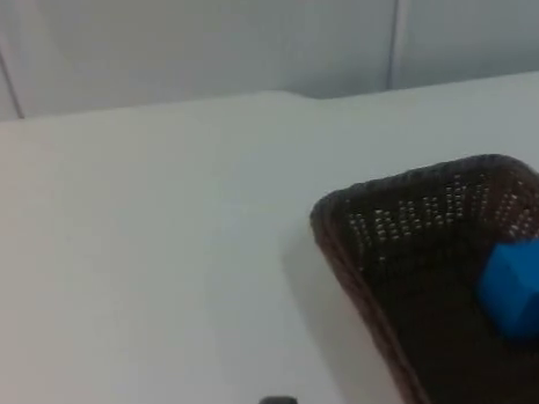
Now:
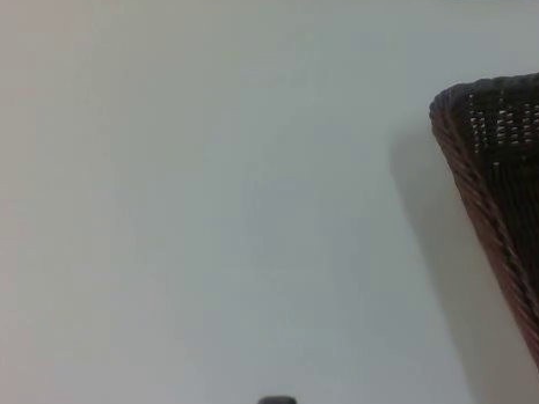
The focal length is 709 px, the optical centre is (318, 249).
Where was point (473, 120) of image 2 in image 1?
[353, 223]
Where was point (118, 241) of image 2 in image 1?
[11, 391]
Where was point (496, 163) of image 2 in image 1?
[382, 258]
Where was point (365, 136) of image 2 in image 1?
[255, 245]
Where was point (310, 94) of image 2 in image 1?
[197, 209]
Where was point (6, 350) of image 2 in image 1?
out of view
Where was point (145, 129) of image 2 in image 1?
[31, 266]
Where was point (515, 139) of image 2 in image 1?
[395, 234]
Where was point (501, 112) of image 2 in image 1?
[378, 212]
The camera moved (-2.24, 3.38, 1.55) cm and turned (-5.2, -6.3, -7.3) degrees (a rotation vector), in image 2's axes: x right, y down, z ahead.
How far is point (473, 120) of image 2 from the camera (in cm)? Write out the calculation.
In image 1: (353, 223)
Lens distortion: small
Without the rotation = (353, 223) rotated by (5.2, 6.3, 7.3) degrees = (440, 167)
Disparity in y = 167 - 120 = 47 px
Pixels from centre = 167 - 249 = -82 px
Depth = (focal length * move down - pixels from centre * move ahead) / disparity = (709 * 3.38 - (-82) * 1.55) / 47 = (2396.42 - (-127.1)) / 47 = 2523.52 / 47 = 53.7 cm
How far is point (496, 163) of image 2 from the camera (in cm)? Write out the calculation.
In image 1: (382, 258)
Lens distortion: small
Without the rotation = (382, 258) rotated by (5.2, 6.3, 7.3) degrees = (464, 207)
Disparity in y = 207 - 163 = 44 px
Pixels from centre = 207 - 249 = -42 px
Depth = (focal length * move down - pixels from centre * move ahead) / disparity = (709 * 3.38 - (-42) * 1.55) / 44 = (2396.42 - (-65.1)) / 44 = 2461.52 / 44 = 55.9 cm
